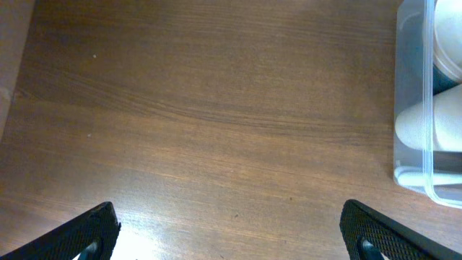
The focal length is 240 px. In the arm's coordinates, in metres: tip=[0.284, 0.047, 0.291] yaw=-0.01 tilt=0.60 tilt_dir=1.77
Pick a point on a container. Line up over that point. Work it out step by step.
Container: at (427, 151)
Spot straight below the gripper: (256, 174)
Gap right in the image ~ 0.206 m
Gap up in the image ~ 0.035 m
Image right, in the arm's axes = (cos(yaw), sin(yaw)) = (cos(-0.01), sin(-0.01)) = (1.000, -0.010)
Image up, in the arm's axes = (-sin(yaw), cos(yaw)) = (0.010, 1.000)
Move = gap right * image right + gap up * image up = 0.206 * (1.000, -0.010) + 0.035 * (0.010, 1.000) = (0.206, 0.033) m
Target = tip + move = (0.284, 0.047) + (0.206, 0.033) = (0.490, 0.080) m
Distance to move = sqrt(0.206**2 + 0.033**2) = 0.209 m
Lined up to begin with (within 0.02 m)? 0.209 >= 0.02, so no
